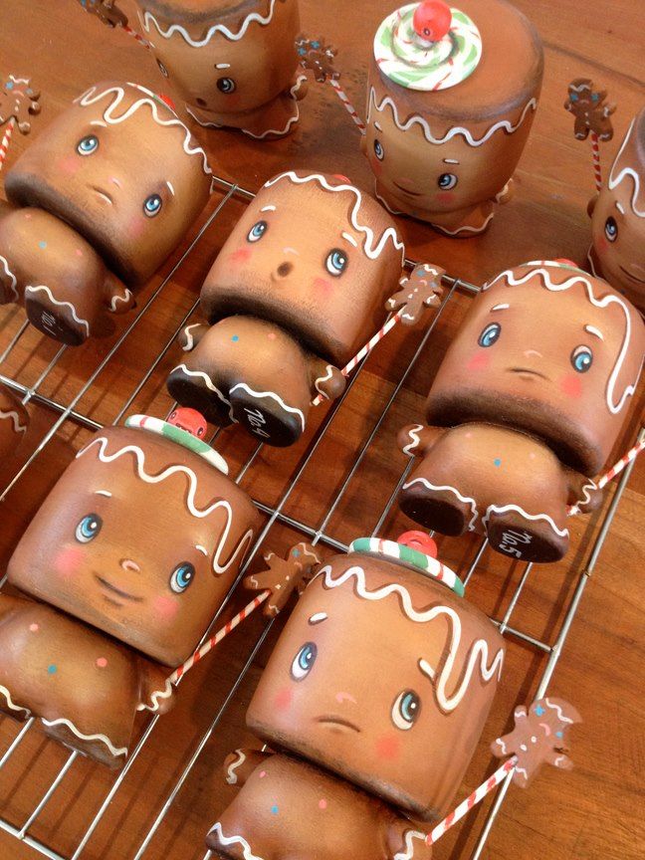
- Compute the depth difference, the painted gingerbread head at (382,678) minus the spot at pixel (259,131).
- About -0.198 m
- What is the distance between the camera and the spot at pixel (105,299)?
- About 0.638 m
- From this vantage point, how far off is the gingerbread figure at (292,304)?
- About 0.590 m
